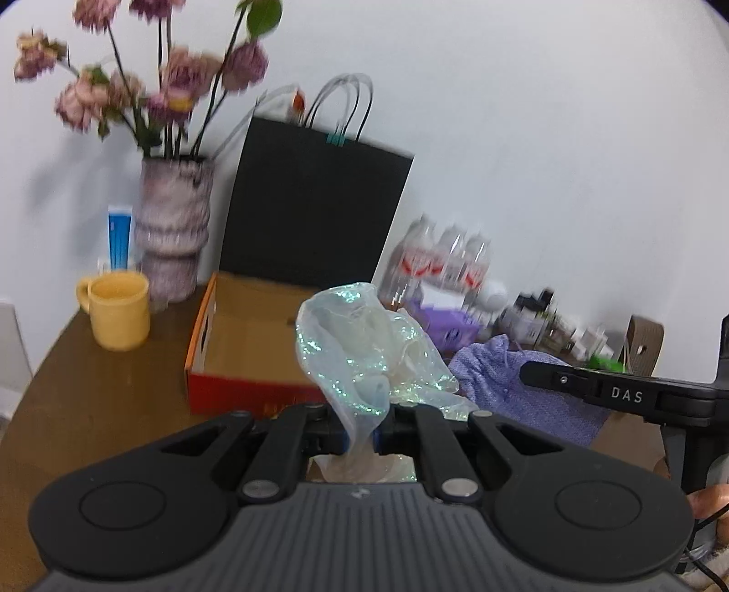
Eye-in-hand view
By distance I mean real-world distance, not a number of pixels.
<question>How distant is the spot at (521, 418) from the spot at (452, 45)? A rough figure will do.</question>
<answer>around 26 inches</answer>
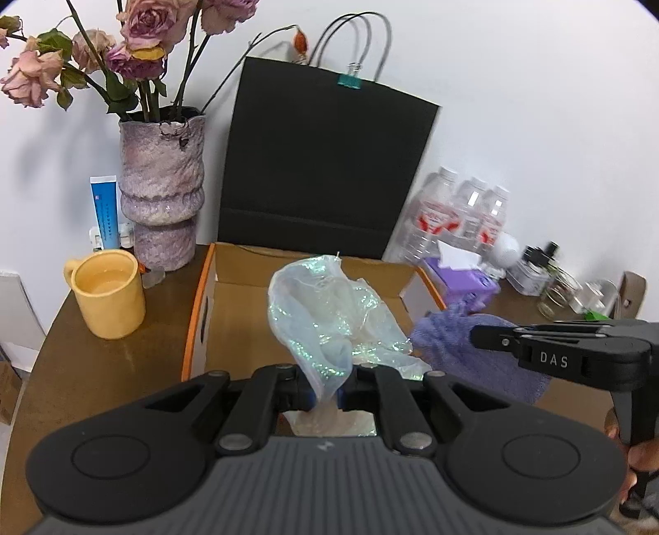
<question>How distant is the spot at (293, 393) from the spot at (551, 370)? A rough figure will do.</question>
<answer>around 6 inches</answer>
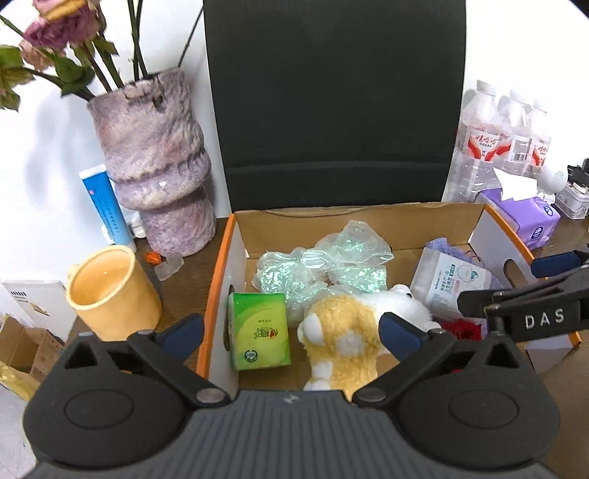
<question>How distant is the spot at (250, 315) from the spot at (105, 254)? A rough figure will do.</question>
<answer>around 8 inches</answer>
